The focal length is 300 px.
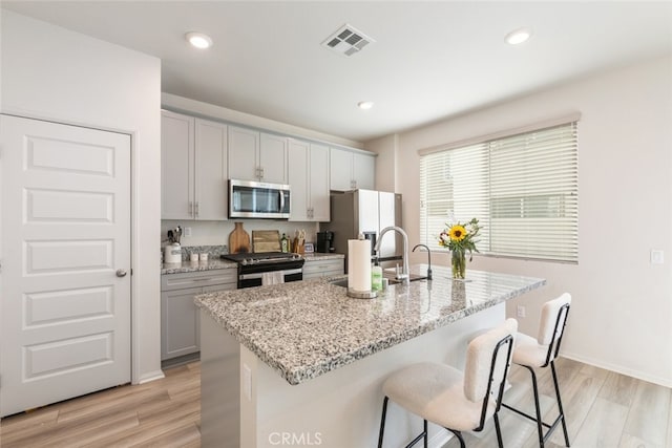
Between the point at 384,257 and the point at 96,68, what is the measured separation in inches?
141

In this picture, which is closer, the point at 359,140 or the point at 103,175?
the point at 103,175

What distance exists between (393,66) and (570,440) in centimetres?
295

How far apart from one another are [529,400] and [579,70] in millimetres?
2802

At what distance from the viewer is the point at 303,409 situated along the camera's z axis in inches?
45.1

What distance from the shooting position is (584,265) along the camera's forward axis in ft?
9.37

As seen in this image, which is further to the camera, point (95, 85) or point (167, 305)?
point (167, 305)

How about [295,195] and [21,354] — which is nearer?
[21,354]

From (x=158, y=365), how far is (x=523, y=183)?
3.98 metres

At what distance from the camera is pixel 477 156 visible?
369 cm

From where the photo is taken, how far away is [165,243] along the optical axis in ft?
10.2

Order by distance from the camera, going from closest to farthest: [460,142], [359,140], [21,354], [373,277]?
[373,277] → [21,354] → [460,142] → [359,140]

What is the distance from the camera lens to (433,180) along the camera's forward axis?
417cm

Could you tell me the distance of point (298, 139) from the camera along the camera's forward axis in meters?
3.90

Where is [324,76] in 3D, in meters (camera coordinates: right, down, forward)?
(-0.10, -1.38, 2.79)

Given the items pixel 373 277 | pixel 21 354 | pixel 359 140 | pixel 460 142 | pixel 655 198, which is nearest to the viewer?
pixel 373 277

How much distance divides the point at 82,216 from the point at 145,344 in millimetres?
1115

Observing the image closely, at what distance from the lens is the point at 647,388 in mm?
2373

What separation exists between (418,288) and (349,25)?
1.83m

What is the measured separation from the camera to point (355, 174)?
4559 mm

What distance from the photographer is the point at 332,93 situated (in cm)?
316

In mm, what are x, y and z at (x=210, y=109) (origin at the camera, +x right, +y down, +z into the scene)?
(-1451, -1323, 3469)

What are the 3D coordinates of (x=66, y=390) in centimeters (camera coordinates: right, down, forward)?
(-195, 121, 217)
